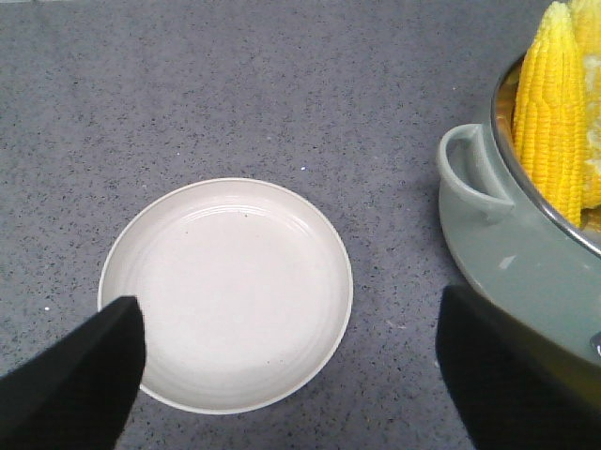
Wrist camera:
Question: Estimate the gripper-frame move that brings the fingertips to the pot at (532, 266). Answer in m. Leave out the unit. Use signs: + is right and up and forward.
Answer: 0.159, -0.077, 0.164

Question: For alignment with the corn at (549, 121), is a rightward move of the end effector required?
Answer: yep

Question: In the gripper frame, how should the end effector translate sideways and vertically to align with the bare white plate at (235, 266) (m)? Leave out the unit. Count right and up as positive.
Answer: -0.042, -0.119

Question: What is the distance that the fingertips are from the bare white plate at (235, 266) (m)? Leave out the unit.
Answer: 0.273

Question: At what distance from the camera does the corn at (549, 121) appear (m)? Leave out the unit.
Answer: 0.321

